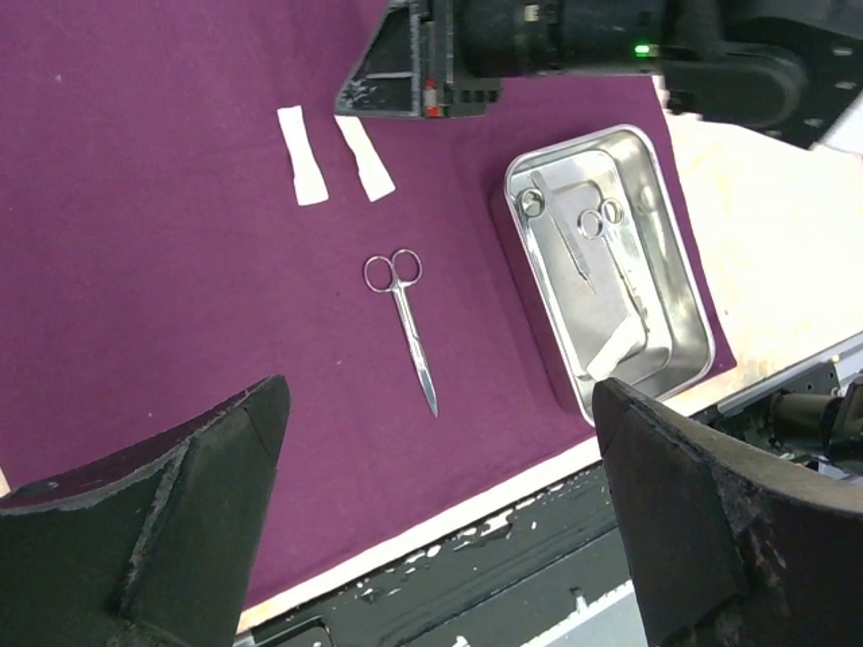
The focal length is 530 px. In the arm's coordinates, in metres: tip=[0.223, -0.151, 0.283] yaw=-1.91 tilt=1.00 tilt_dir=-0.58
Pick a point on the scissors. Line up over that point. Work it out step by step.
Scissors: pixel (397, 289)
Going straight down, the gripper lands at: (323, 378)
Offset right in the image ~ 0.057 m
Offset up in the image ~ 0.071 m
Image right, in the arm's axes = (cos(yaw), sin(yaw)) = (cos(-1.91), sin(-1.91)) = (-0.333, -0.943)
Image up, in the arm's axes = (-sin(yaw), cos(yaw)) = (0.943, -0.333)
Move = offset right * image right + offset up * image up = 0.057 * (-0.333, -0.943) + 0.071 * (0.943, -0.333) = (0.048, -0.077) m
Goal = tip + move = (0.223, -0.151) + (0.048, -0.077) = (0.271, -0.228) m
Length of the move = sqrt(0.048**2 + (-0.077)**2) = 0.091 m
Lined up already (within 0.02 m)? 0.091 >= 0.02, so no
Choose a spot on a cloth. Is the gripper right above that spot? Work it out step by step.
Cloth: pixel (169, 276)
Going straight down, the gripper lands at: (323, 378)
Offset right in the image ~ -0.110 m
Offset up in the image ~ 0.071 m
Image right, in the arm's axes = (cos(yaw), sin(yaw)) = (cos(-1.91), sin(-1.91)) = (-0.333, -0.943)
Image up, in the arm's axes = (-sin(yaw), cos(yaw)) = (0.943, -0.333)
Move = offset right * image right + offset up * image up = -0.110 * (-0.333, -0.943) + 0.071 * (0.943, -0.333) = (0.104, 0.080) m
Goal = tip + move = (0.223, -0.151) + (0.104, 0.080) = (0.327, -0.071) m
Length of the move = sqrt(0.104**2 + 0.080**2) = 0.131 m
Lined up (within 0.02 m)? 0.131 >= 0.02, so no
